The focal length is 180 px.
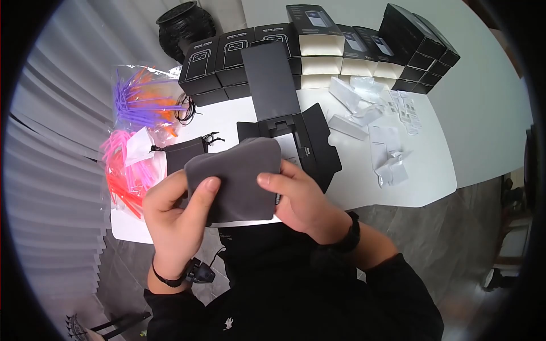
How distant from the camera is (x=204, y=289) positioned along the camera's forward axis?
3.097 ft

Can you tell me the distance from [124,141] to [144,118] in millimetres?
129

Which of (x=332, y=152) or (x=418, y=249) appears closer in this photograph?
(x=332, y=152)

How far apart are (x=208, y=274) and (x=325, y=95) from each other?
0.490m

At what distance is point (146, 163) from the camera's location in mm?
403

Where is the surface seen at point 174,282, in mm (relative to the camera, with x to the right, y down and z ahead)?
(-148, 173, 194)

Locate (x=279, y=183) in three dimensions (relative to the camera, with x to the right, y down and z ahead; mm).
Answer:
(10, 17, 206)

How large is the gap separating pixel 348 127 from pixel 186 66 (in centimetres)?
42.8

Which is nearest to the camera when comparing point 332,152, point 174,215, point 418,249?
point 174,215

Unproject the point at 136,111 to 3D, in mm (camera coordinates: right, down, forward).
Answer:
(-402, -171, 384)

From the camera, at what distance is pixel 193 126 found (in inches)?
17.72

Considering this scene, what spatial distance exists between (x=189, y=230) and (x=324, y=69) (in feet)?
1.469

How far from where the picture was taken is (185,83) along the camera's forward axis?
0.357m

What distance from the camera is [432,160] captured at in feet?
1.168

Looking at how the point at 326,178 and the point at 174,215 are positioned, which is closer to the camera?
the point at 174,215

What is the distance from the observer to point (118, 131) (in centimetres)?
40.5

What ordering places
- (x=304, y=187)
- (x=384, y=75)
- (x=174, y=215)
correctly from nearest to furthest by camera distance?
(x=174, y=215) → (x=304, y=187) → (x=384, y=75)

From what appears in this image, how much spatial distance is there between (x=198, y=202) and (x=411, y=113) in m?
0.590

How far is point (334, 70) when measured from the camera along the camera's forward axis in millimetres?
382

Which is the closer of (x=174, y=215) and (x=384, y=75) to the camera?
(x=174, y=215)

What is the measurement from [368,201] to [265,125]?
293 mm

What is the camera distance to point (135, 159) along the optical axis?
0.376 m

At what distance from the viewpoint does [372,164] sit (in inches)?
14.79
